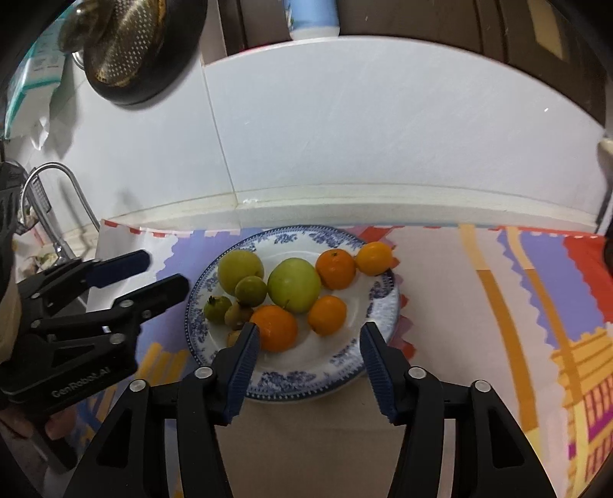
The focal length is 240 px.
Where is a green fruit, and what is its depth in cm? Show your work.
Pixel: (294, 284)
Opposite edges: (271, 272), (318, 296)
Size in the image = sqrt((318 - 271)^2 + (296 - 272)^2) = 53 px
Physical size: about 4.5 cm
Distance from the camera = focal length * physical size / size in the image = 240 * 4.5 / 53 = 20.4 cm
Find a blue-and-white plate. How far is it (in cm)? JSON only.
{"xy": [318, 365], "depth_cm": 17.5}
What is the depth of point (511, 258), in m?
0.233
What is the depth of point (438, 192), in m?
0.266
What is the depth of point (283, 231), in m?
0.305
